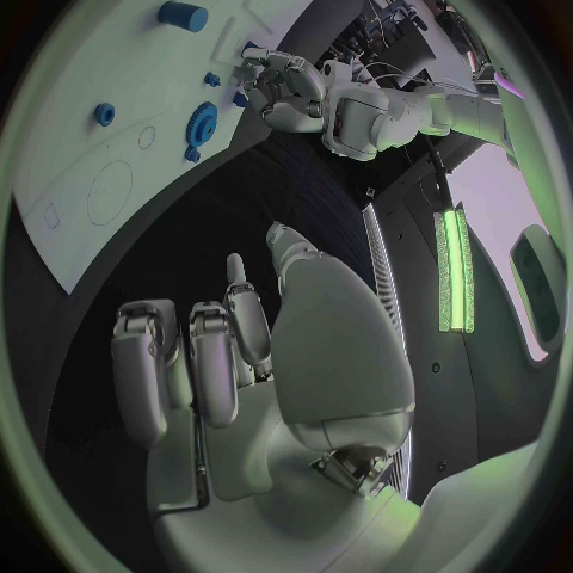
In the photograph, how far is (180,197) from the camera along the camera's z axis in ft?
0.996

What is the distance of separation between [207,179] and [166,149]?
0.800ft

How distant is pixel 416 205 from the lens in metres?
1.626

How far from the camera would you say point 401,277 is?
1.475 metres

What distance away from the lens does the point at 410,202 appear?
1.740 metres

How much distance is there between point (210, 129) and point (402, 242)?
2.163 meters

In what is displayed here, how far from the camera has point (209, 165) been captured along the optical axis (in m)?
0.350

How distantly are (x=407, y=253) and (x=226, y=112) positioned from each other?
2.017 m

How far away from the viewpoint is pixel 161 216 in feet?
0.853

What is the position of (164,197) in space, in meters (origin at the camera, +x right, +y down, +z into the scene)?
(-0.226, -0.136, 0.241)

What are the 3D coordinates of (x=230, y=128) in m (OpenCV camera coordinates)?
(-0.113, -0.279, 0.280)

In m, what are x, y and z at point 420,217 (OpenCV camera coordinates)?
(1.727, -0.685, 1.502)

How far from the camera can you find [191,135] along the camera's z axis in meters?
0.171

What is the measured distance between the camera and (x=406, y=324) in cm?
123.1

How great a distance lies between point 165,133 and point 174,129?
18 mm

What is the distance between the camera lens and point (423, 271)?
1269 mm
